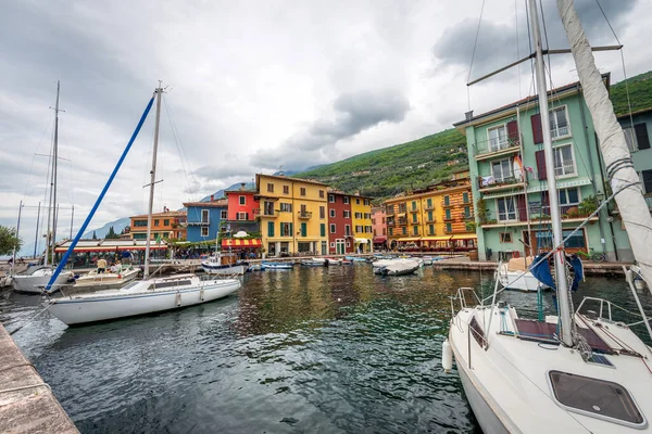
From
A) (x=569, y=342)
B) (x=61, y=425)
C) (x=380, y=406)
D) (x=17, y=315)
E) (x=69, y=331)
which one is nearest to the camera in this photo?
(x=61, y=425)

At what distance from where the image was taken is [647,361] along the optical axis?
147 inches

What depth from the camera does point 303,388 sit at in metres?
6.10

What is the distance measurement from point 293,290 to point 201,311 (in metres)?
6.44

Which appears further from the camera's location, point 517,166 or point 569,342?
point 517,166

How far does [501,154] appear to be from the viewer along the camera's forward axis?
25.4m

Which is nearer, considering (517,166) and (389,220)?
(517,166)

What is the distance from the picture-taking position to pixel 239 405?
5.59 metres

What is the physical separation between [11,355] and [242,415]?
4.51 metres

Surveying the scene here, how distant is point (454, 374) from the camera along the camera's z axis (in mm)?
6387

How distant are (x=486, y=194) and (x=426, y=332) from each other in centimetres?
2253

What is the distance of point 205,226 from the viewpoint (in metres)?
44.2

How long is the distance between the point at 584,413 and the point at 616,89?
9765cm

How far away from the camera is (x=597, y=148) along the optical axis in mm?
21516

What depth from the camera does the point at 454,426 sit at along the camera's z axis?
4.68m

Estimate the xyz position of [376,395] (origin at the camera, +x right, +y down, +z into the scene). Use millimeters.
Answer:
(1090, 3857, 5688)

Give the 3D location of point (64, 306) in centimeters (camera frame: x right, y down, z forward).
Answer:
(-1044, 358, 1053)

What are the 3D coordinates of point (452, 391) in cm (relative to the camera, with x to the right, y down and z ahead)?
(274, 378, 571)

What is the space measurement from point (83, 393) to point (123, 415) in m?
1.75

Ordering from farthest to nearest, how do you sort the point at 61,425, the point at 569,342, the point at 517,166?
the point at 517,166, the point at 569,342, the point at 61,425

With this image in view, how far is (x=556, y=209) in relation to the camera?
15.0 ft

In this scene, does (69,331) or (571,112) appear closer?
(69,331)

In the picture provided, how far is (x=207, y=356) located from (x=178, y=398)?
224 centimetres
